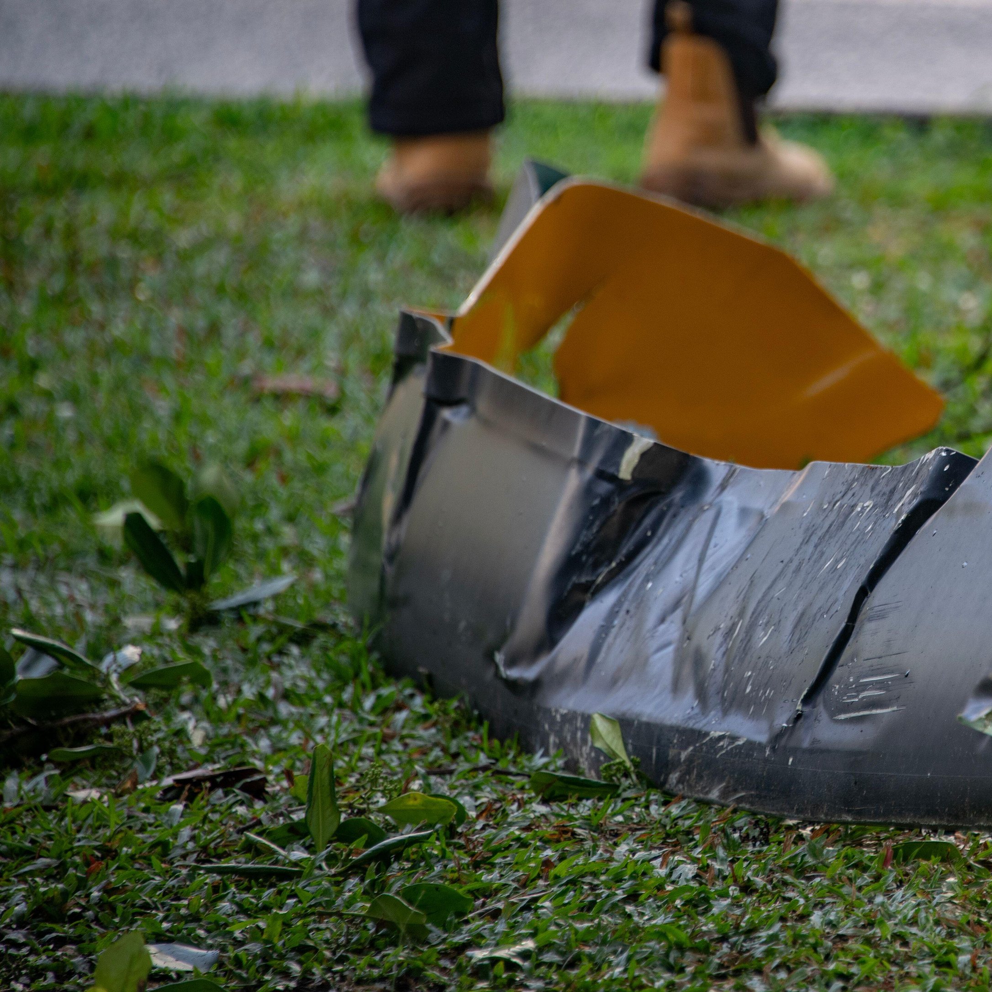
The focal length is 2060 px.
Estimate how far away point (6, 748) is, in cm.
162.7
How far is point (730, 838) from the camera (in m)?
1.484
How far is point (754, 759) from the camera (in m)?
1.446
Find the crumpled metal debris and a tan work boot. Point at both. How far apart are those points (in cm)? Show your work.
Crumpled metal debris: pixel (763, 561), depth ≈ 148.5 cm
Tan work boot: pixel (717, 134), depth ≈ 313.9 cm
Offset across the image ≈ 59.8 cm
Depth offset = 313.9 − 148.5 = 165.4 cm
Total distance = √(offset across the image² + depth offset²) = √(59.8² + 165.4²) = 175.9 cm
